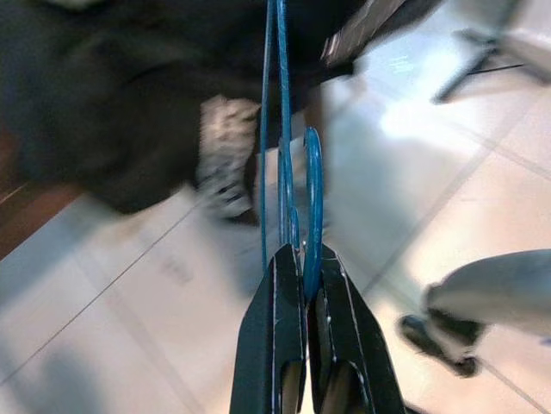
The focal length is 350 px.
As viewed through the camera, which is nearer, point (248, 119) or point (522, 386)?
point (248, 119)

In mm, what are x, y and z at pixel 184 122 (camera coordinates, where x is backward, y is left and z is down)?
(-353, 94, -83)

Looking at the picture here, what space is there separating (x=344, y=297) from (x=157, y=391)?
33.53 inches

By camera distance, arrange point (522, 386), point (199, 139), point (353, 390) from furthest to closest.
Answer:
point (522, 386), point (199, 139), point (353, 390)

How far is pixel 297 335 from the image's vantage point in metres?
0.069

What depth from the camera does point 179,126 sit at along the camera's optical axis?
0.354 m

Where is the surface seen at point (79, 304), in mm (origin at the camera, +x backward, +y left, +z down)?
(-893, 505, 250)

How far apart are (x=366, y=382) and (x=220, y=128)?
1.090 feet

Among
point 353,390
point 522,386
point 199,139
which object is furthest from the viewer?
point 522,386

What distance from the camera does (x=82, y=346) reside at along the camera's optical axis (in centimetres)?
84.5

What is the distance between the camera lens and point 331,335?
0.070 m

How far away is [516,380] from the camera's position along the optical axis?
69.6 centimetres

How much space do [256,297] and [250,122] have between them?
313 mm

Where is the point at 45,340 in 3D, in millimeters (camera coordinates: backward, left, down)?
(-864, 573, 331)

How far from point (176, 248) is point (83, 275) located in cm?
25.8

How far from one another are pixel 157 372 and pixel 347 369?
2.810ft

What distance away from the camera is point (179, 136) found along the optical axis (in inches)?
14.13

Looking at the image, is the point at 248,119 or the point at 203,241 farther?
the point at 203,241

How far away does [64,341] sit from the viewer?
0.855 meters

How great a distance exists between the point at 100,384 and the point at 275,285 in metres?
0.915

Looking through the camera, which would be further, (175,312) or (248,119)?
(175,312)

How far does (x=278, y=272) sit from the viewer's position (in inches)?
3.35

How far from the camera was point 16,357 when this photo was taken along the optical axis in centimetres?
85.6
